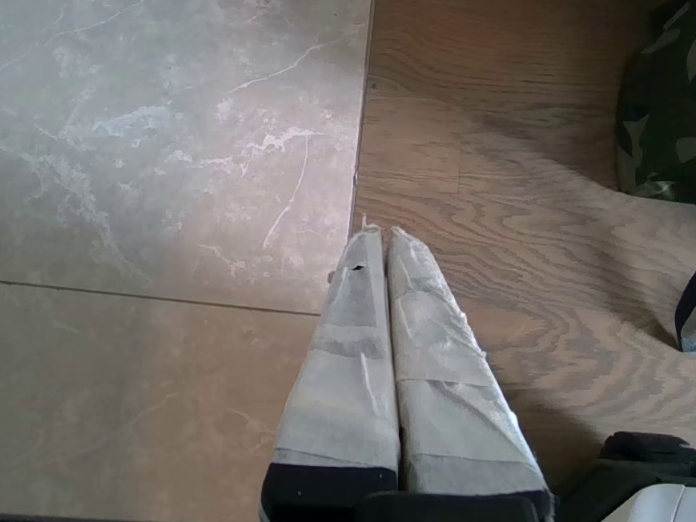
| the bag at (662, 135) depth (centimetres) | 58 |
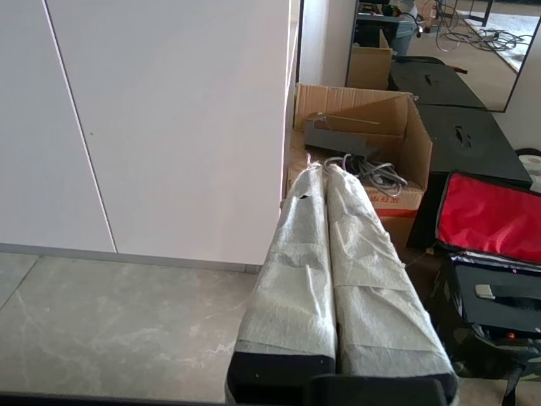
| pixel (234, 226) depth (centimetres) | 83 |
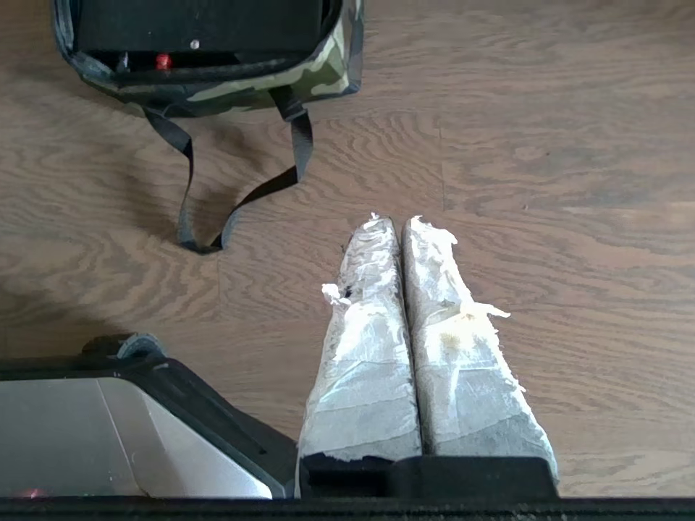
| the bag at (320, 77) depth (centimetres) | 51 |
